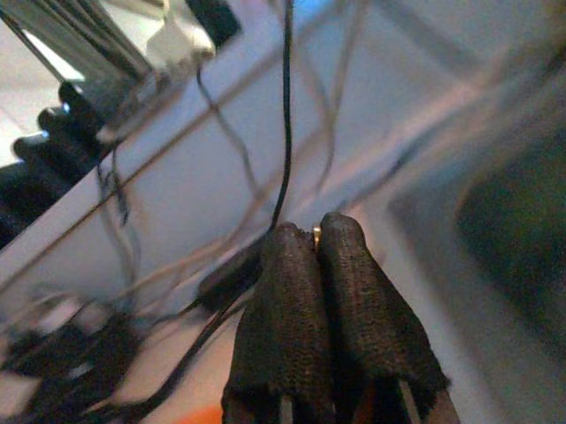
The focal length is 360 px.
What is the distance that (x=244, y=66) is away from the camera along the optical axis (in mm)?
384

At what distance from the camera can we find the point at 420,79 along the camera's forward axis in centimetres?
39.1

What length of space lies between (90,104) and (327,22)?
0.32 metres

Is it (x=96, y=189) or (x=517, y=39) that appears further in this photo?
(x=96, y=189)

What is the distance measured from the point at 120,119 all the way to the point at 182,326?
275 mm

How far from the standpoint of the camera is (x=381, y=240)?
1.122ft

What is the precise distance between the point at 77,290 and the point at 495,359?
553mm

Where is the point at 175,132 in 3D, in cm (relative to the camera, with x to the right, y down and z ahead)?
(-13.1, -9.5, 41.9)

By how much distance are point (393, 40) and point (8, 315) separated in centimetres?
69.0

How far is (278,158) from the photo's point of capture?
422 mm

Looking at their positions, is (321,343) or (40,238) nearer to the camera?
(321,343)

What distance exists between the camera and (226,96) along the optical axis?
1.310 ft

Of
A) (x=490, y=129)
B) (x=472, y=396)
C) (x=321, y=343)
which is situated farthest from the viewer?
(x=490, y=129)

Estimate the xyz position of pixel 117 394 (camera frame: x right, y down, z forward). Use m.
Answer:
(-0.211, 0.227, 0.440)

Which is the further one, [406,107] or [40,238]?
[40,238]

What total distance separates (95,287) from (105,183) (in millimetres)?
182

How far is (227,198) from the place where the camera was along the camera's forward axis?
450 millimetres

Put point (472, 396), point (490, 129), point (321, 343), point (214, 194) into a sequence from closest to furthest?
point (321, 343), point (472, 396), point (490, 129), point (214, 194)

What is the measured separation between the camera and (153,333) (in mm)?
520

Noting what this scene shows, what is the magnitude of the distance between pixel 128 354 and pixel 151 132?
308 millimetres

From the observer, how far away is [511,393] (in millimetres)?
163

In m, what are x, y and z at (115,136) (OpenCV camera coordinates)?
(-0.190, -0.086, 0.394)

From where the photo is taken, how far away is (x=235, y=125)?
0.41m
